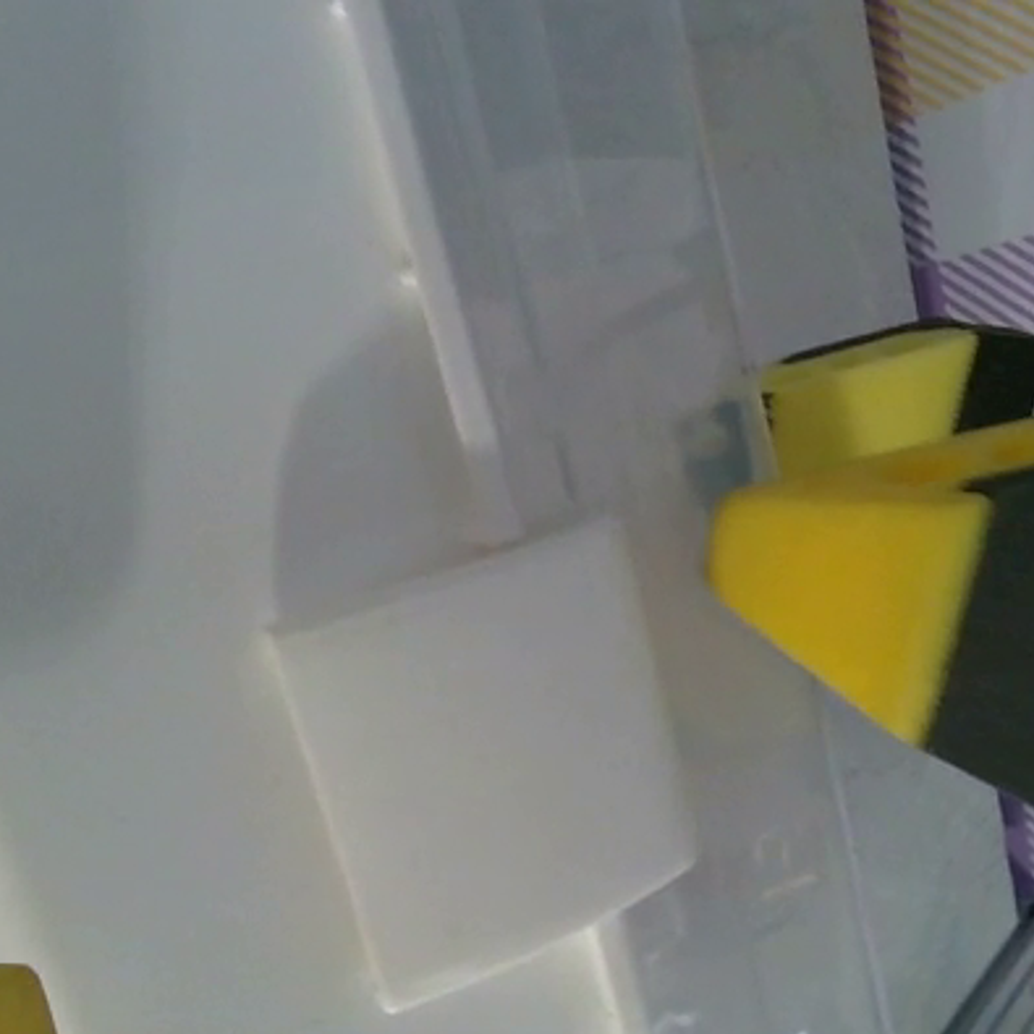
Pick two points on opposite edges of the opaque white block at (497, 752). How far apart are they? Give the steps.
Physical size ~ 4.9 cm
Edge pixels: (443, 575), (554, 938)
Apparent size = sqrt((554 - 443)**2 + (938 - 575)**2) = 380 px
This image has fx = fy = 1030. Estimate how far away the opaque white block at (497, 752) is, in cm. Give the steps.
Depth = focal length * physical size / apparent size = 1030 * 4.9 / 380 = 13.3 cm
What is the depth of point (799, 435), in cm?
20.2
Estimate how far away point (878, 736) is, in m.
0.534
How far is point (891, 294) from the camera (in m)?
0.563
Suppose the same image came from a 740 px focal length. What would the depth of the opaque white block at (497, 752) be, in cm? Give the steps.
Depth = focal length * physical size / apparent size = 740 * 4.9 / 380 = 9.5 cm
